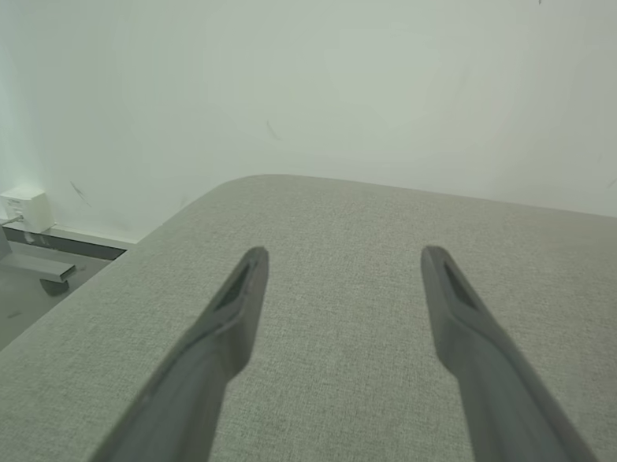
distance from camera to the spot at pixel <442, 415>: 0.216 m
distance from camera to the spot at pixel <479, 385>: 0.075 m
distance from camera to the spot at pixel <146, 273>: 0.359 m
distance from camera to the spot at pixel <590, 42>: 0.516 m
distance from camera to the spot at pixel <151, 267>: 0.366 m
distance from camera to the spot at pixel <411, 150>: 0.653 m
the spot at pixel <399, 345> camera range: 0.260 m
